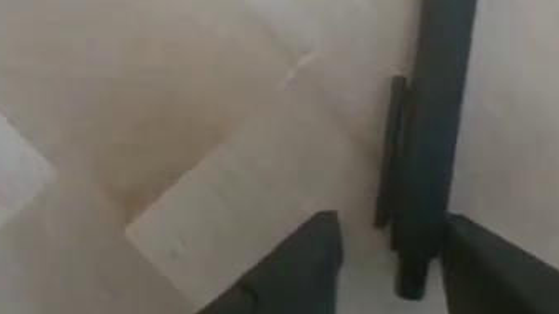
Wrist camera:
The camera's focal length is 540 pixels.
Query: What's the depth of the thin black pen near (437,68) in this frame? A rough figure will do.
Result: About 10 cm
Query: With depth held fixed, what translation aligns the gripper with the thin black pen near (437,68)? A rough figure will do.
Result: Right 1 cm; up 4 cm
